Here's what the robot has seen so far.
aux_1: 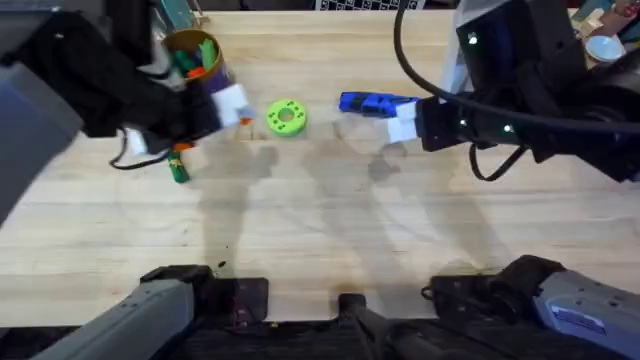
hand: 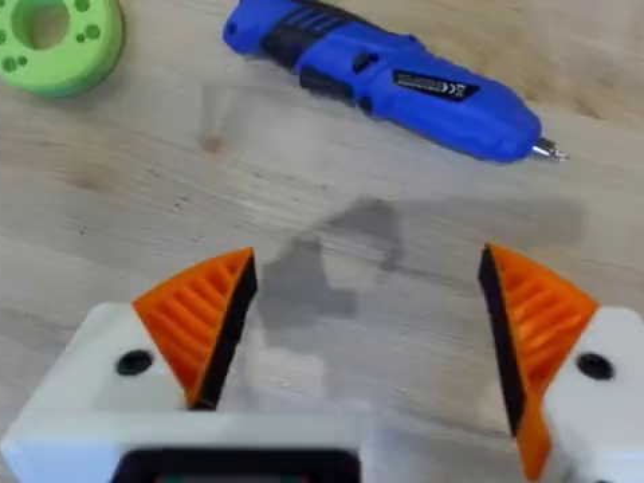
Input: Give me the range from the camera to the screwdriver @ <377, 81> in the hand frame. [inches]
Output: 11.4
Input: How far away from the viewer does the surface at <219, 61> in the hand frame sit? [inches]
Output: 13.3
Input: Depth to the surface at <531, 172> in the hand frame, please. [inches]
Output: 12.7
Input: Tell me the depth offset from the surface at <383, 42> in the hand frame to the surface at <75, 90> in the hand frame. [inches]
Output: 1.8
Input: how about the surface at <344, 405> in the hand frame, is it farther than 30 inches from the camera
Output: No.
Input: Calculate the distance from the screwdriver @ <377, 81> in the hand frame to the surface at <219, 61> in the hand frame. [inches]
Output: 4.6
